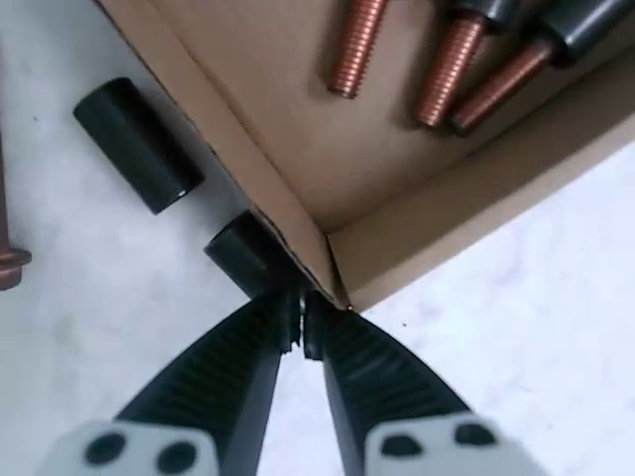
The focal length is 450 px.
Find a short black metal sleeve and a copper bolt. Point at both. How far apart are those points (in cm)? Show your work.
Short black metal sleeve: at (115, 114), depth ~ 12.3 cm
Copper bolt: at (364, 17), depth ~ 12.6 cm
Gap across the image ~ 7.4 cm
Depth gap = 12.6 - 12.3 = 0.3 cm
Straight-line distance = sqrt(gap across the image**2 + depth gap**2) = sqrt(7.4**2 + 0.3**2) = 7.4 cm
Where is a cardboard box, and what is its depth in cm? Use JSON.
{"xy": [371, 197], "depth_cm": 15.1}
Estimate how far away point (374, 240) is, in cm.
13.7
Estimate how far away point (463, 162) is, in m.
0.145
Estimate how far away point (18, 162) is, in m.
0.136
